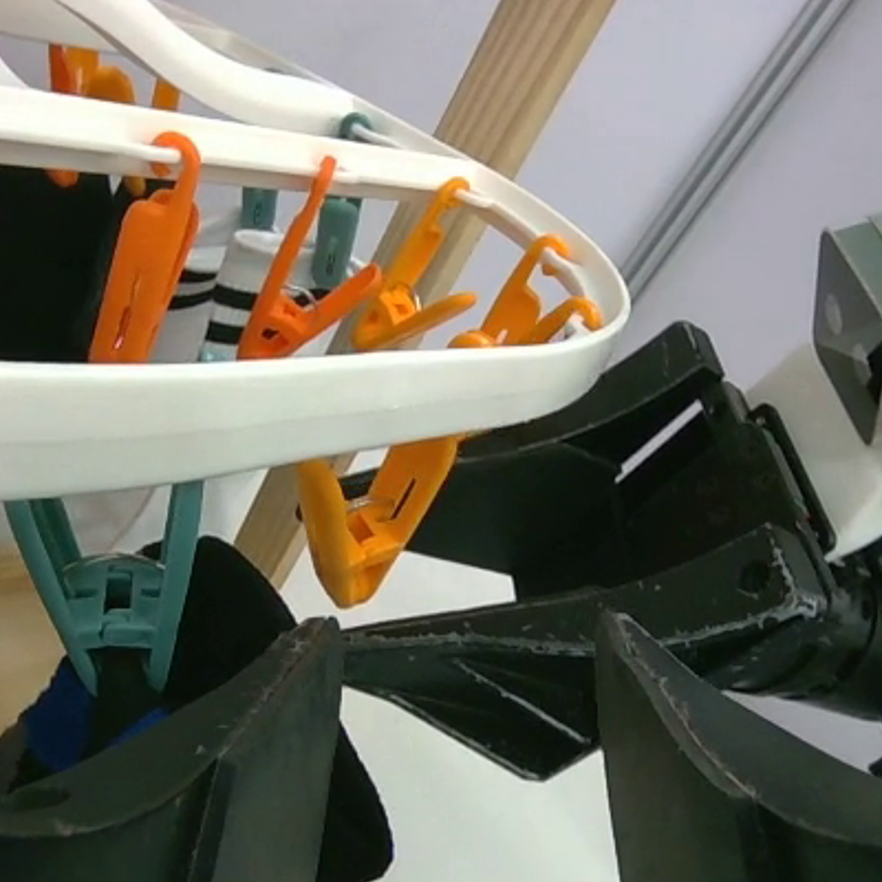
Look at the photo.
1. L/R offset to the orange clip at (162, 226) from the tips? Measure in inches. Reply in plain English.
The left-right offset of the orange clip at (162, 226) with respect to the end effector is 2.6in left.
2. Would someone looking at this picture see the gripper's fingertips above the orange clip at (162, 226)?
No.
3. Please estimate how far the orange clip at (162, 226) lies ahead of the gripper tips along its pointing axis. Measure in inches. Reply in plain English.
For the fingertips to be even with the orange clip at (162, 226), the arm must advance 3.4in.
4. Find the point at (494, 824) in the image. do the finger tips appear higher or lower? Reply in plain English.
In the image, the finger tips appear higher than the point at (494, 824).
